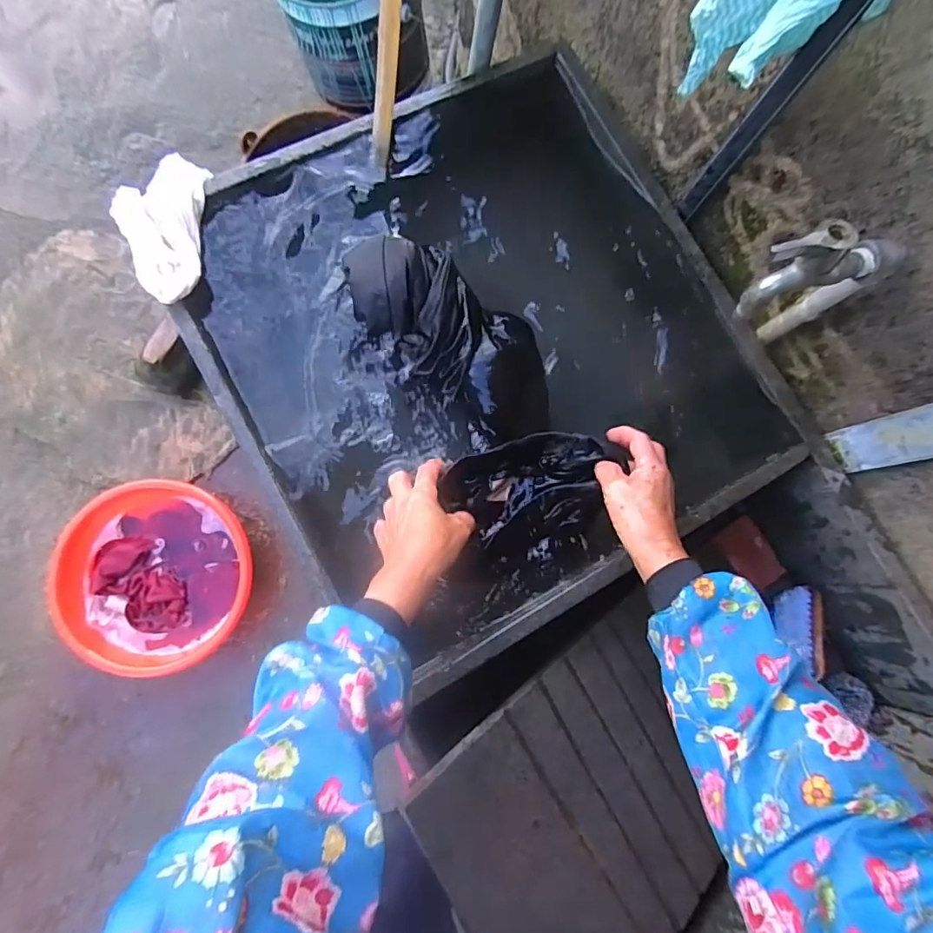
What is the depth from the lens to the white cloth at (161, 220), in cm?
52.5
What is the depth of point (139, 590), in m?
1.050
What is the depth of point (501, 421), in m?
0.501
